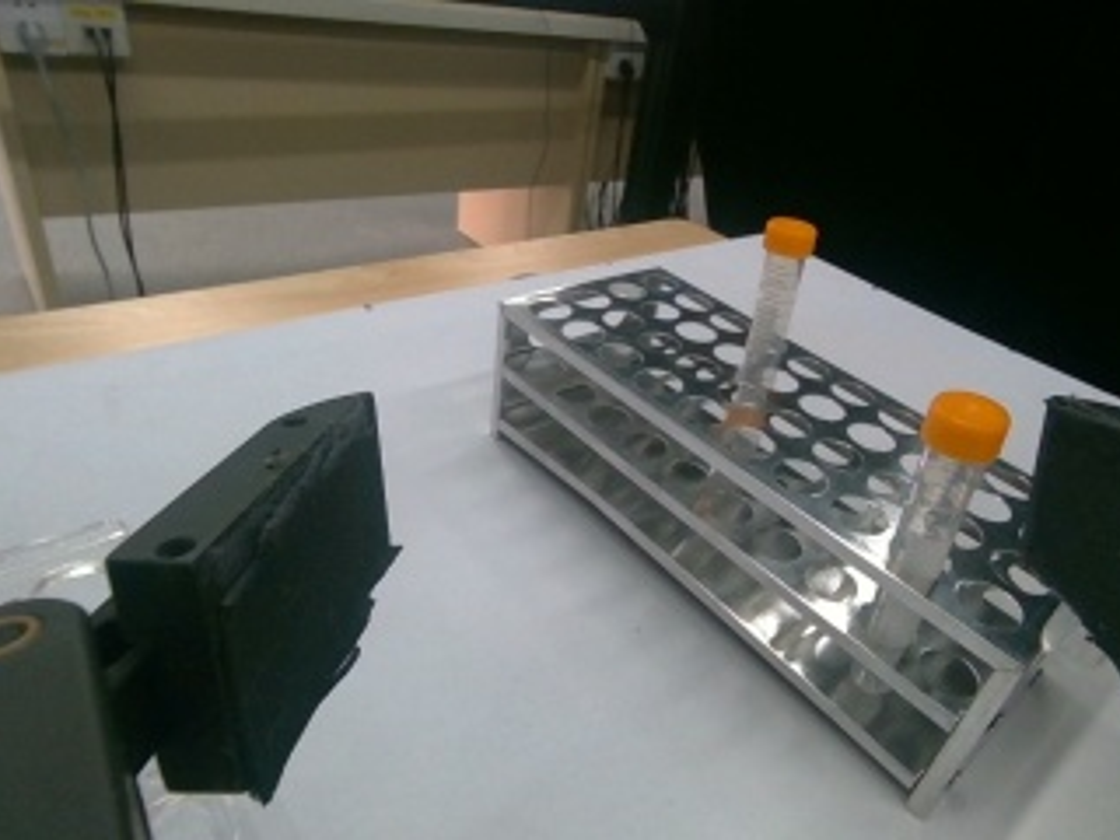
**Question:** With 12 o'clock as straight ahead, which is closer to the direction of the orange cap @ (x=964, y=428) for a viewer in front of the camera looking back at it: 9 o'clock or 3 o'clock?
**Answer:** 9 o'clock

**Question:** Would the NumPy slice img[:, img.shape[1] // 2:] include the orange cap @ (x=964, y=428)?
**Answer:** yes

